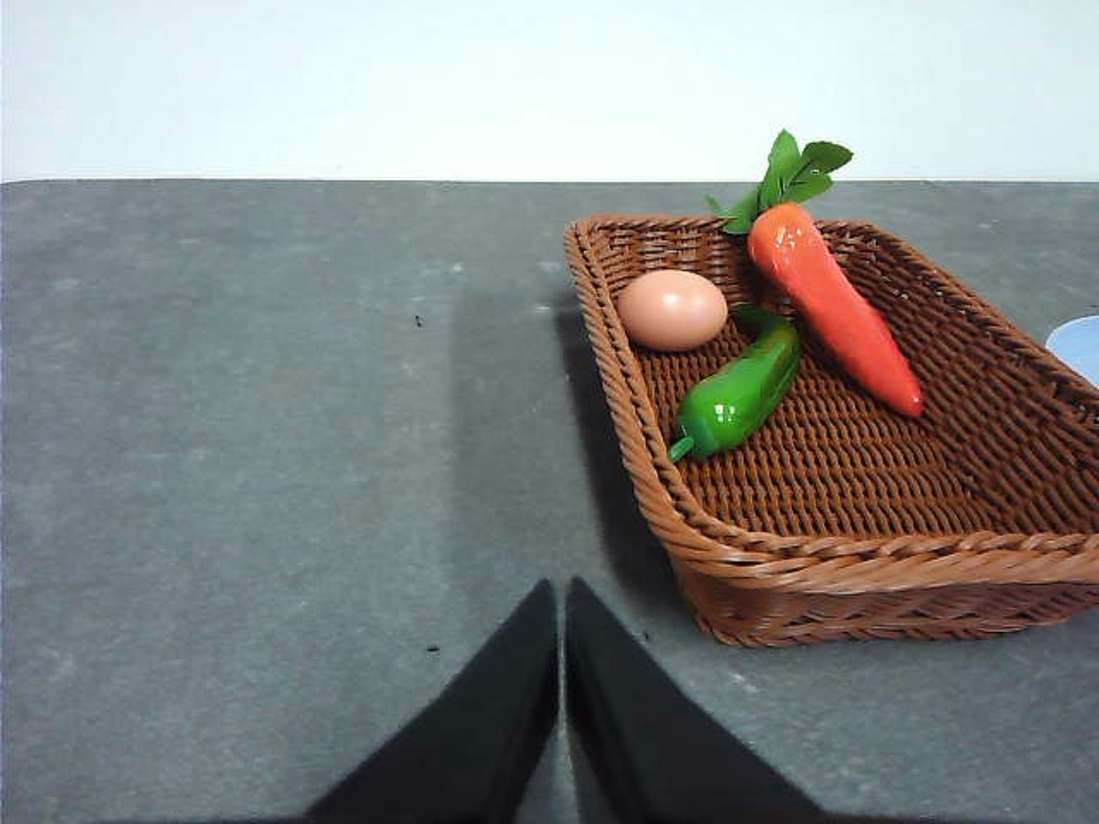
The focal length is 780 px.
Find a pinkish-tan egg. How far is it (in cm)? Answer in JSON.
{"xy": [670, 309], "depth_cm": 40.4}
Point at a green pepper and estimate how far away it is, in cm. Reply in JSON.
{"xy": [739, 388], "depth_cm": 33.7}
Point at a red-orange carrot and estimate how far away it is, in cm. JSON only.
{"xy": [833, 309], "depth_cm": 40.0}
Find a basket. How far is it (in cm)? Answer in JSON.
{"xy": [825, 550], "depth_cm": 21.6}
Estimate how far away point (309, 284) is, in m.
0.499
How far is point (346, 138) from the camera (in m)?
0.661
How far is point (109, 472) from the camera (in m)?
0.329
